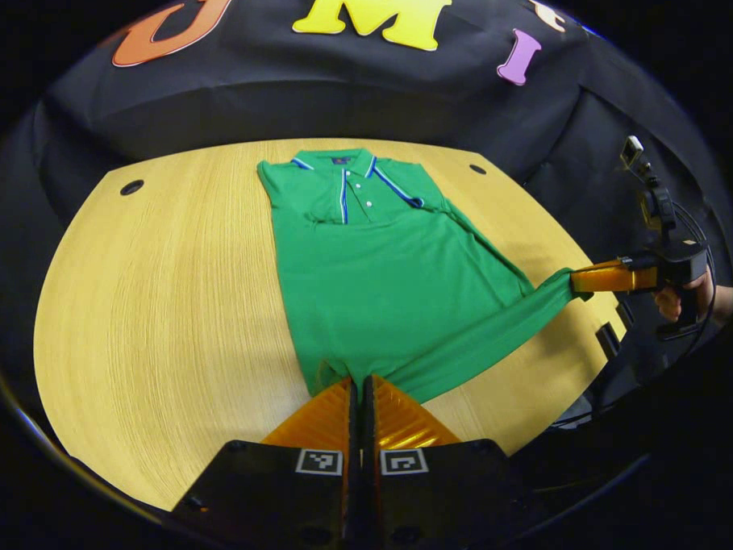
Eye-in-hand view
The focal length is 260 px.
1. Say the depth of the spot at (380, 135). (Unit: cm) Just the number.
57.8
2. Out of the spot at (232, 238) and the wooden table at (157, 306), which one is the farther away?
spot at (232, 238)
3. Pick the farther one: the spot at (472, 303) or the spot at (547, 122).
spot at (547, 122)
